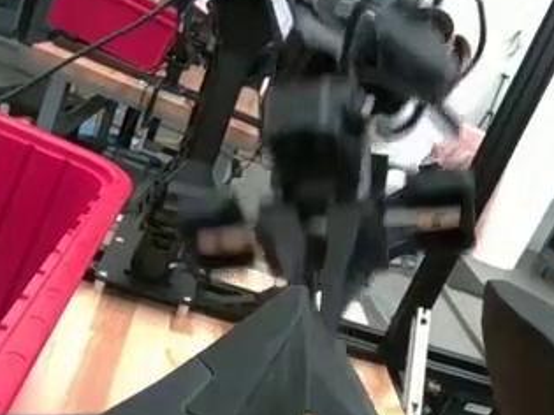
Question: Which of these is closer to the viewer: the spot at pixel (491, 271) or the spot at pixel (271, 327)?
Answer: spot at pixel (271, 327)

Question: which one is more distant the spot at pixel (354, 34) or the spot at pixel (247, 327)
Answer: spot at pixel (354, 34)

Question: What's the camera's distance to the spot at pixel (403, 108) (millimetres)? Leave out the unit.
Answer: 399

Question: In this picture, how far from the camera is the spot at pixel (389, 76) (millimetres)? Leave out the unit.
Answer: 381

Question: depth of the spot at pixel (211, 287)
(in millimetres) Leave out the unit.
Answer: 835

